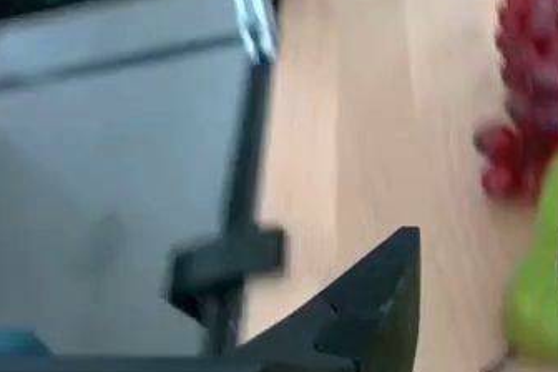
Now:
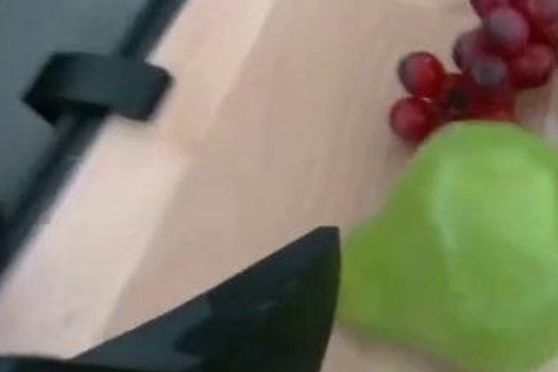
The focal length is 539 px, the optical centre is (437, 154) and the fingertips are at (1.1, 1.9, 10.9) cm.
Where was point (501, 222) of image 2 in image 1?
out of view
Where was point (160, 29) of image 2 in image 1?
[251, 202]
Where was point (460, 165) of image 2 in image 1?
out of view
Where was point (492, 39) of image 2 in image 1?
[543, 91]
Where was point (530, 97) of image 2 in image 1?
out of view
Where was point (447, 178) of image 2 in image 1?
out of view
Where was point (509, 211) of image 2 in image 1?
out of view
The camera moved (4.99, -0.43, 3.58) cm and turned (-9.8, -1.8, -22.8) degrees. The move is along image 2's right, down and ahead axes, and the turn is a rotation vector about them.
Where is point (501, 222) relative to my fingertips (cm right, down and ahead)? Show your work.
Match in image 1: out of view, so can't triangulate
Depth by eye ≈ 14.2 cm
Right of the camera = (x − centre x) × depth / focal length = (501 − 437) × 14.2 / 539 = 1.7 cm
Down from the camera = (y − centre y) × depth / focal length = (222 − 154) × 14.2 / 539 = 1.8 cm
From the fingertips = (right, down, depth) − fingertips = (1.7, 1.8, 14.2) − (1.1, 1.9, 10.9) = (0.6, -0.1, 3.3) cm
Between the fingers? no
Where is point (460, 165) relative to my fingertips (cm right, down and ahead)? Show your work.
Match in image 1: out of view, so can't triangulate
Depth by eye ≈ 14.9 cm
Right of the camera = (x − centre x) × depth / focal length = (460 − 437) × 14.9 / 539 = 0.6 cm
Down from the camera = (y − centre y) × depth / focal length = (165 − 154) × 14.9 / 539 = 0.3 cm
From the fingertips = (right, down, depth) − fingertips = (0.6, 0.3, 14.9) − (1.1, 1.9, 10.9) = (-0.5, -1.6, 4.0) cm
Between the fingers? no
